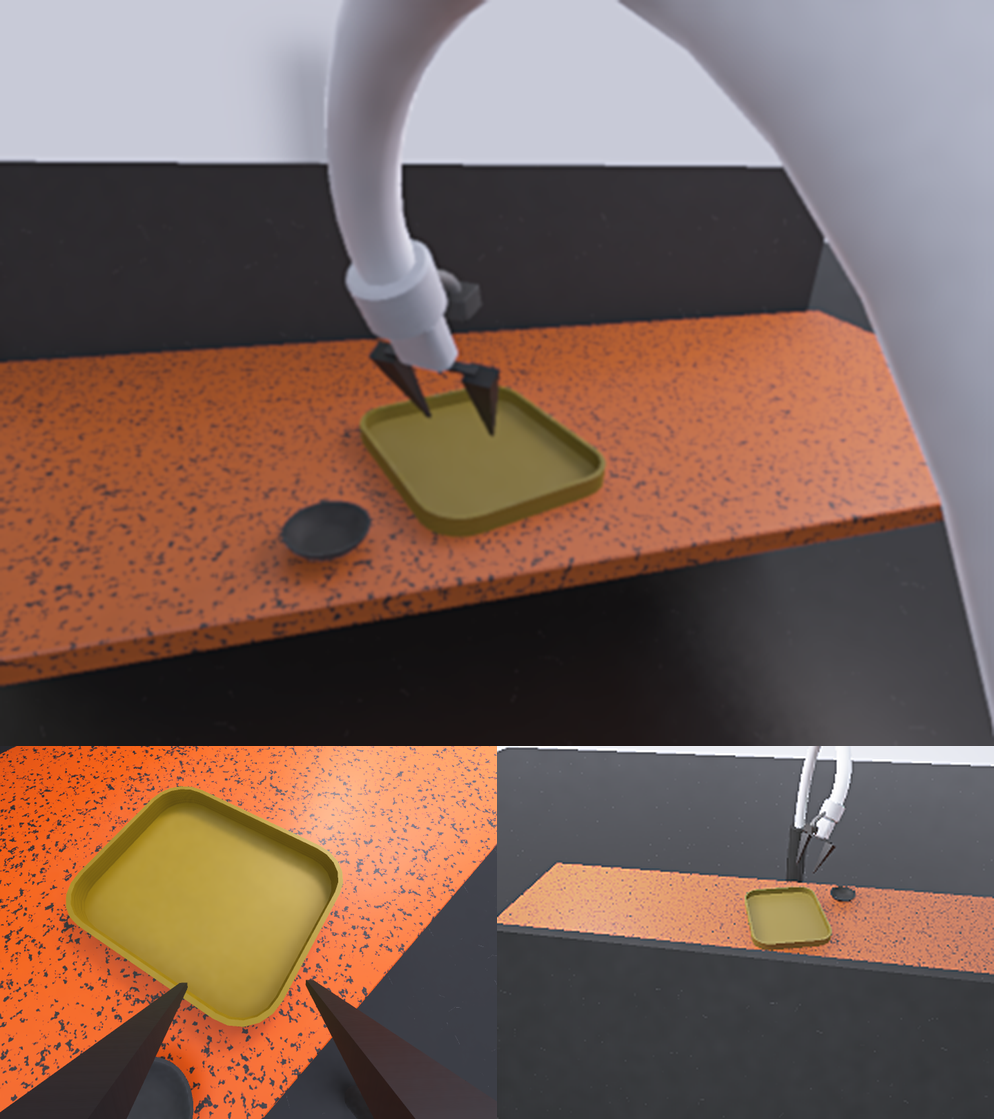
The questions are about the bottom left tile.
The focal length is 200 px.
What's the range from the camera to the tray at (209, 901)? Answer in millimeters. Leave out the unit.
262

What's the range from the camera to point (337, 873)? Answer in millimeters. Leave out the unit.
248

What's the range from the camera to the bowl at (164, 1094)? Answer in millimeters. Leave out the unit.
198

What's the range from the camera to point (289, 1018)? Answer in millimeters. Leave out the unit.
222

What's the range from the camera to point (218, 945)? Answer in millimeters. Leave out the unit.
244

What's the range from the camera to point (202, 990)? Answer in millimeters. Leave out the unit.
228

